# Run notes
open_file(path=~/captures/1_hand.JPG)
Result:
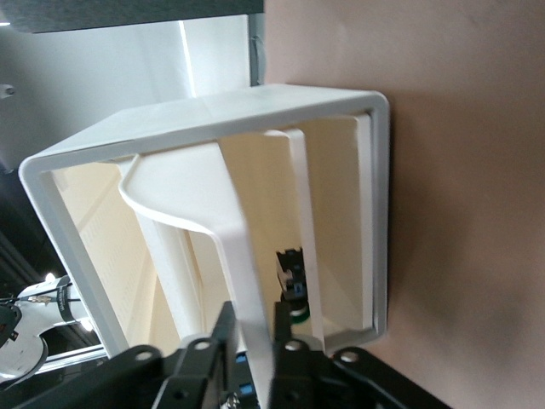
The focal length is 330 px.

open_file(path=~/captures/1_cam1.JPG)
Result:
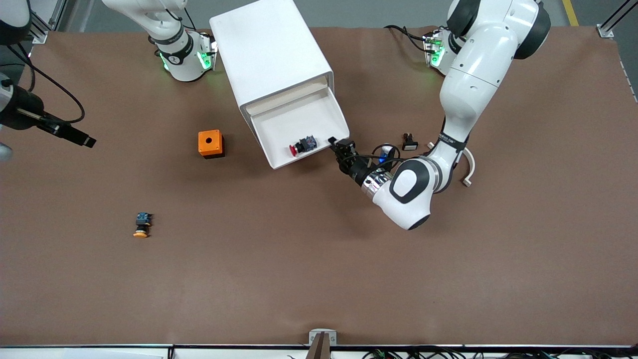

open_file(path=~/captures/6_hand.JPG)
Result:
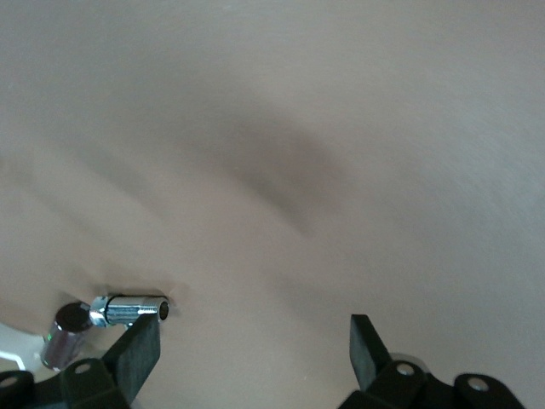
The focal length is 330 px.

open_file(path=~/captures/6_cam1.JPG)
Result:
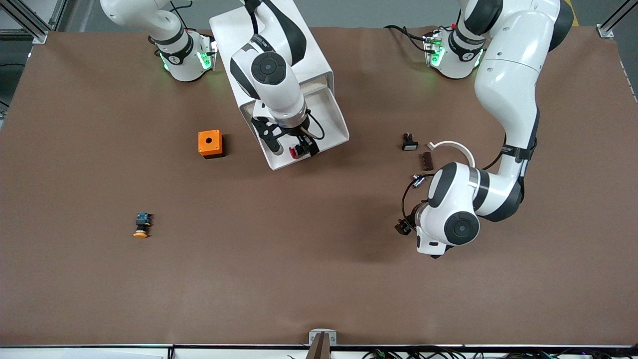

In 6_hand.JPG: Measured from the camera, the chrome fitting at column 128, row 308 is 253 mm away.
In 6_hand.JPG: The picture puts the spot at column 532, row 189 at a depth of 177 mm.
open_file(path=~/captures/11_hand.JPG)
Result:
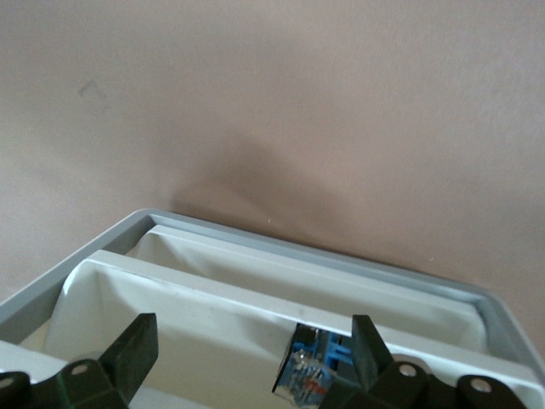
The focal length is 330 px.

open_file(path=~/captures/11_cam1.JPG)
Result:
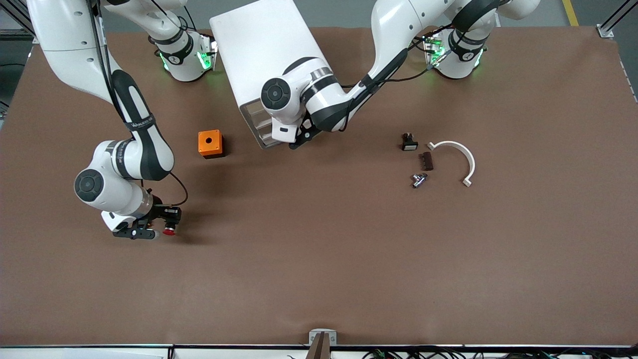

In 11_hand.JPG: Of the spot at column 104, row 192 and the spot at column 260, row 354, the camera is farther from the spot at column 104, row 192.
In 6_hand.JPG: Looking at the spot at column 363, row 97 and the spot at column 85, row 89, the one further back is the spot at column 85, row 89.
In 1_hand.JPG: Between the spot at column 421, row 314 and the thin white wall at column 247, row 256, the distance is 237 mm.
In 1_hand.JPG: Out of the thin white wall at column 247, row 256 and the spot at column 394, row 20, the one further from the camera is the spot at column 394, row 20.
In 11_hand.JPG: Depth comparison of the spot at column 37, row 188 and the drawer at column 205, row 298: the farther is the spot at column 37, row 188.
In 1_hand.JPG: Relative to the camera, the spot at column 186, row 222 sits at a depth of 139 mm.
